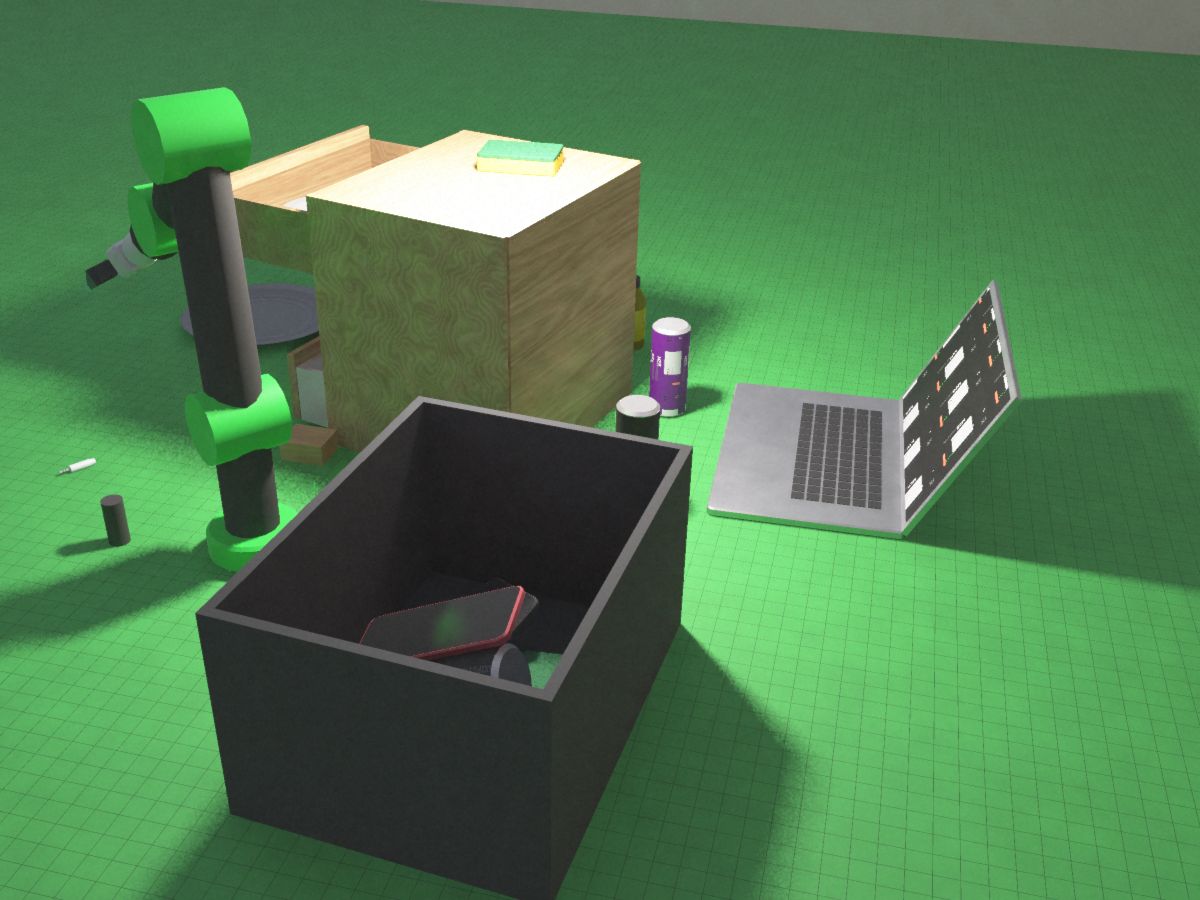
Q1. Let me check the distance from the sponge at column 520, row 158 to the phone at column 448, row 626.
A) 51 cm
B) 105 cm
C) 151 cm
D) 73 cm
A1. D) 73 cm

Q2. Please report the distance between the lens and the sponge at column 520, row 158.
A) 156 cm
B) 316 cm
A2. A) 156 cm

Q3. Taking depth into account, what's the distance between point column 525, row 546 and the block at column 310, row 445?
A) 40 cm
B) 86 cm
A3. A) 40 cm

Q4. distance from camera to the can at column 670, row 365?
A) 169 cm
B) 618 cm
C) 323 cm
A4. A) 169 cm

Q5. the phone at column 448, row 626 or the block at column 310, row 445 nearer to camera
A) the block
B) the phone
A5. B) the phone

